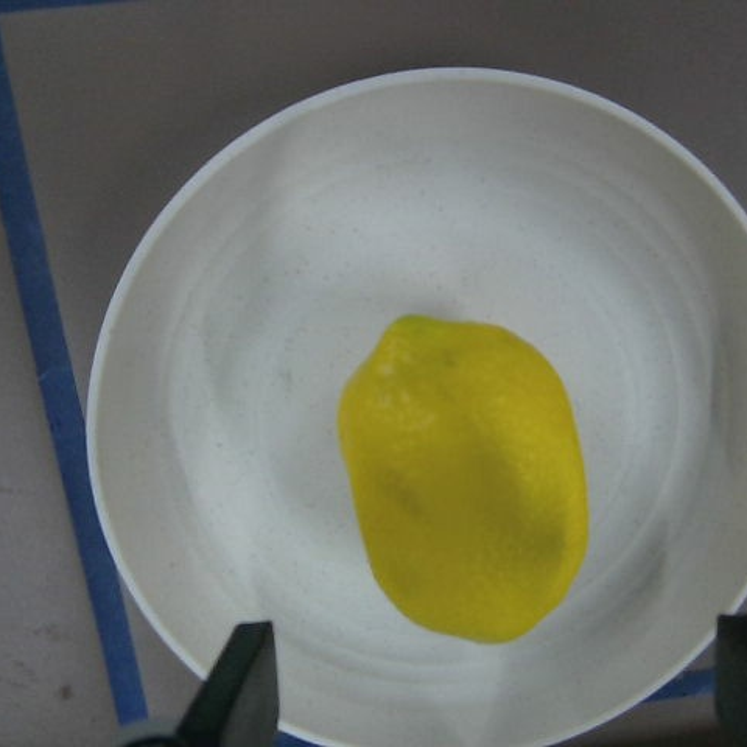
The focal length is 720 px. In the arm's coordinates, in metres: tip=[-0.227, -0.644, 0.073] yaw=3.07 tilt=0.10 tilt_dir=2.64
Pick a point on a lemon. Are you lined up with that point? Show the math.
Lemon: pixel (459, 442)
Spot straight below the gripper: (484, 614)
Offset right in the picture ≈ -0.006 m
Offset up in the picture ≈ 0.043 m
Picture right, in the arm's axes = (cos(yaw), sin(yaw)) = (cos(3.07), sin(3.07)) = (-0.997, 0.072)
Picture up, in the arm's axes = (-sin(yaw), cos(yaw)) = (-0.072, -0.997)
Move = offset right × picture right + offset up × picture up = -0.006 × (-0.997, 0.072) + 0.043 × (-0.072, -0.997) = (0.003, -0.043) m
Target = tip + move = (-0.227, -0.644) + (0.003, -0.043) = (-0.224, -0.687) m
Distance to move = √(0.003² + (-0.043)²) = 0.043 m
Lined up (within 0.02 m)? 0.043 ≥ 0.02, so no
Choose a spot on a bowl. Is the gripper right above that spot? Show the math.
Bowl: pixel (512, 201)
Spot straight below the gripper: (484, 614)
Offset right in the picture ≈ 0.017 m
Offset up in the picture ≈ 0.098 m
Picture right, in the arm's axes = (cos(yaw), sin(yaw)) = (cos(3.07), sin(3.07)) = (-0.997, 0.072)
Picture up, in the arm's axes = (-sin(yaw), cos(yaw)) = (-0.072, -0.997)
Move = offset right × picture right + offset up × picture up = 0.017 × (-0.997, 0.072) + 0.098 × (-0.072, -0.997) = (-0.024, -0.096) m
Target = tip + move = (-0.227, -0.644) + (-0.024, -0.096) = (-0.251, -0.740) m
Distance to move = √((-0.024)² + (-0.096)²) = 0.099 m
Lined up (within 0.02 m)? 0.099 ≥ 0.02, so no
